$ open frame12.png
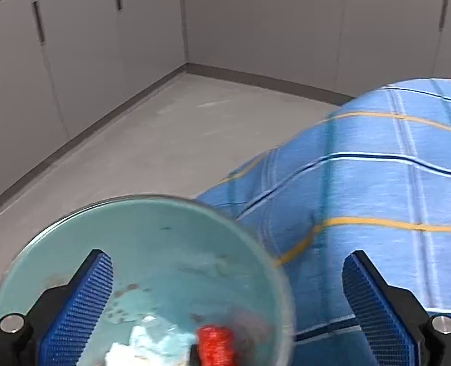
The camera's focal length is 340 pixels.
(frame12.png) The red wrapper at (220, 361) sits three hundred twenty-four millimetres from the camera.
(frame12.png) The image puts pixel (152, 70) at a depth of one thousand five hundred ninety-three millimetres.
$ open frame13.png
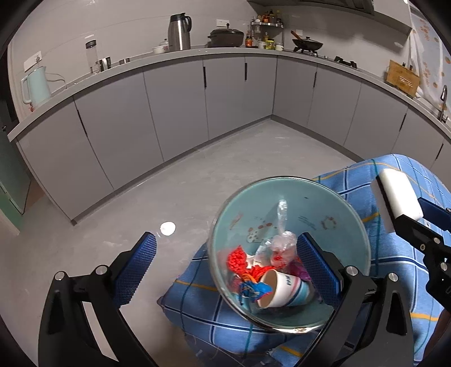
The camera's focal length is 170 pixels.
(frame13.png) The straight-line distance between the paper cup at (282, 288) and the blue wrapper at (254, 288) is sixty-five millimetres.
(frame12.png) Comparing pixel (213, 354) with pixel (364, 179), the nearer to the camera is pixel (364, 179).
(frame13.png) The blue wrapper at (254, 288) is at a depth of one hundred eighty-eight millimetres.
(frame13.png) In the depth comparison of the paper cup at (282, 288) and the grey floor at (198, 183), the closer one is the paper cup.
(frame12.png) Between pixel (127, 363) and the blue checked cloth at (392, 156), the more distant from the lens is pixel (127, 363).
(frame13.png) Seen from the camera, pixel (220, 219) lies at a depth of two hundred twelve millimetres.
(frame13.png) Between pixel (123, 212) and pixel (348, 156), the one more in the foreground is pixel (123, 212).
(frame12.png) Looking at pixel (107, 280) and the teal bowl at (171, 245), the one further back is the teal bowl at (171, 245).
